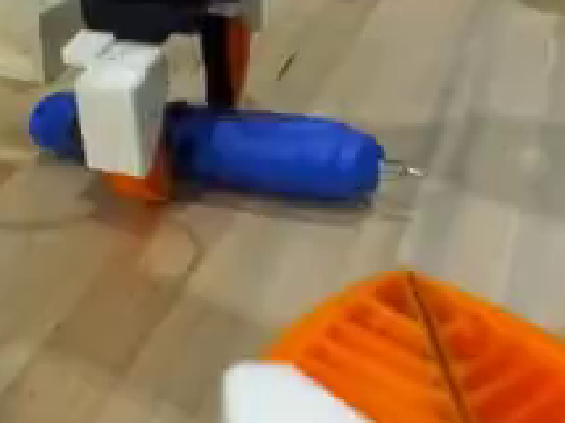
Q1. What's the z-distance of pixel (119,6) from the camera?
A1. 47.4 cm

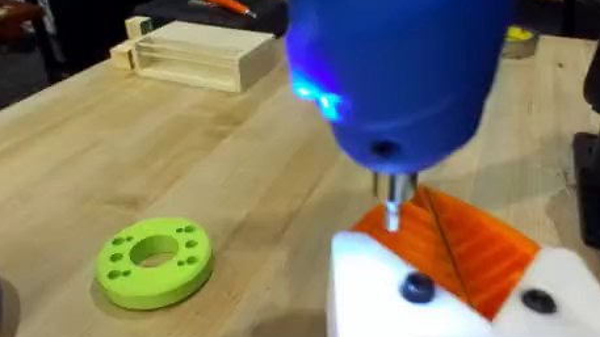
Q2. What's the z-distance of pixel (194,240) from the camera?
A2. 39.0 cm

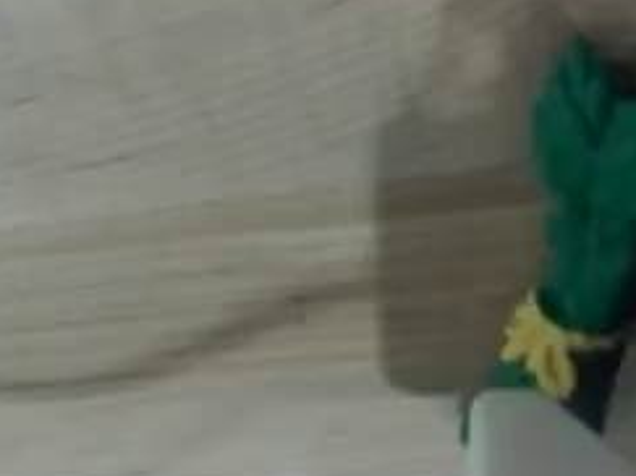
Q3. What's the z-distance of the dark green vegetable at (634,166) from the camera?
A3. 17.2 cm

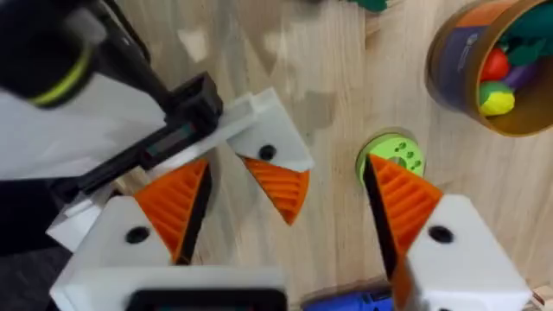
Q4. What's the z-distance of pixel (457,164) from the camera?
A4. 45.8 cm

